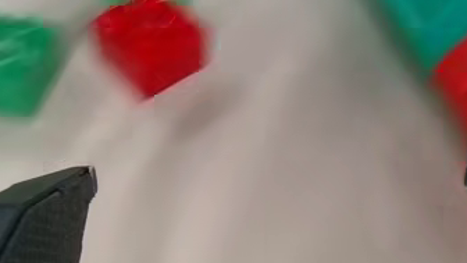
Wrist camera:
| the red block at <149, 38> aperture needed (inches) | 1.4 |
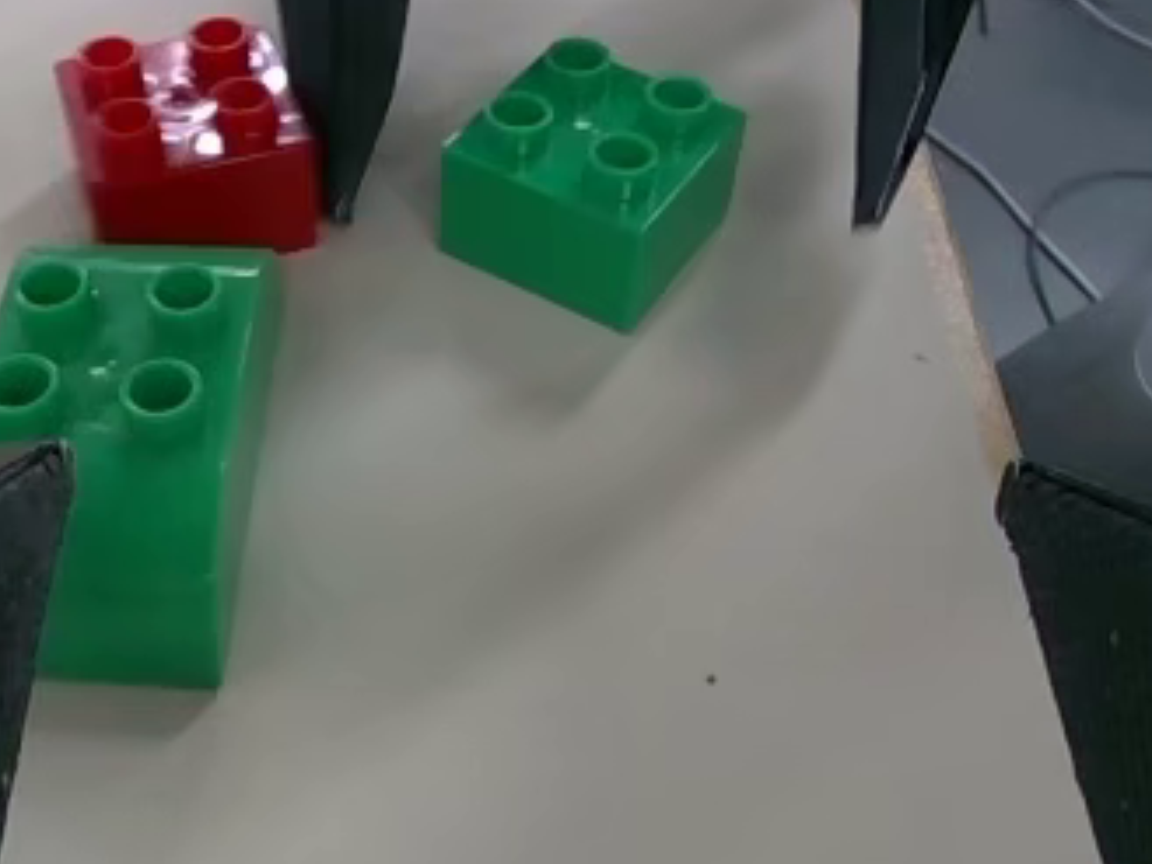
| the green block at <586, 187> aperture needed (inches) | 1.5 |
